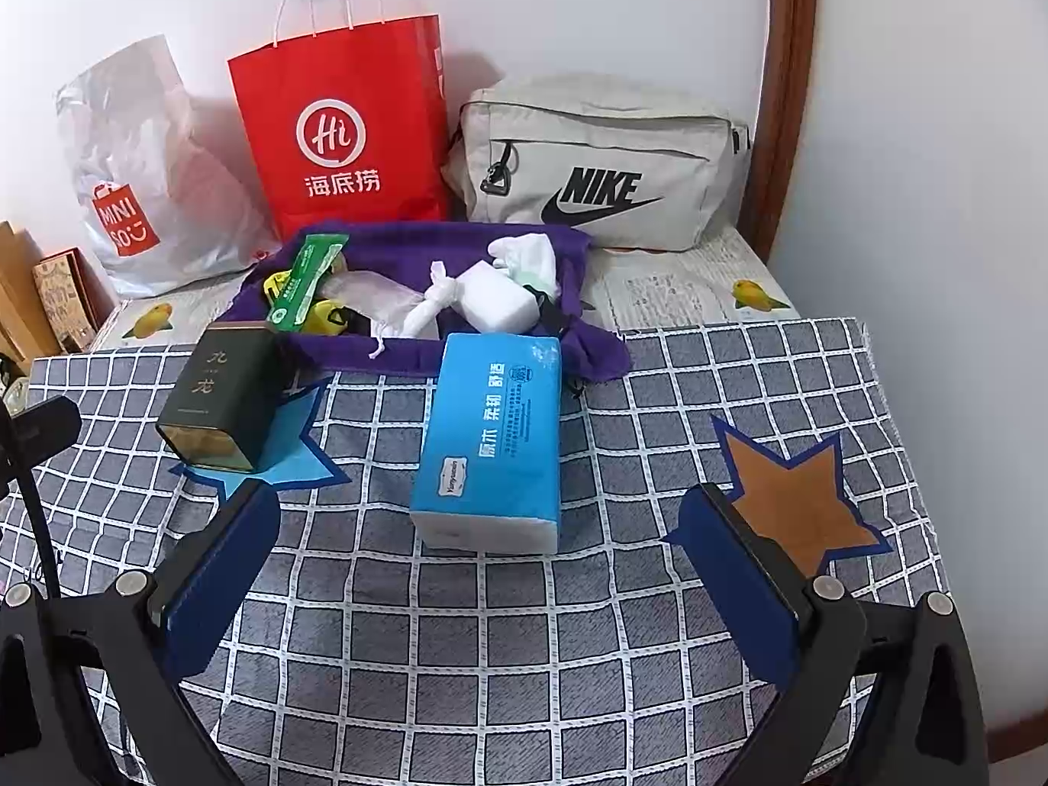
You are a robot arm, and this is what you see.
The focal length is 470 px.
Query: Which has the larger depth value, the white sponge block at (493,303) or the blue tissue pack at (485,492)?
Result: the white sponge block
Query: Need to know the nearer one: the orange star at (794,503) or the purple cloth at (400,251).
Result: the orange star
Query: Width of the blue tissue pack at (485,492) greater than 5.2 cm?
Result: yes
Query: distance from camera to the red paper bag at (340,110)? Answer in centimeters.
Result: 45.9 cm
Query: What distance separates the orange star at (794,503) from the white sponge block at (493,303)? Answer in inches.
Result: 12.1 in
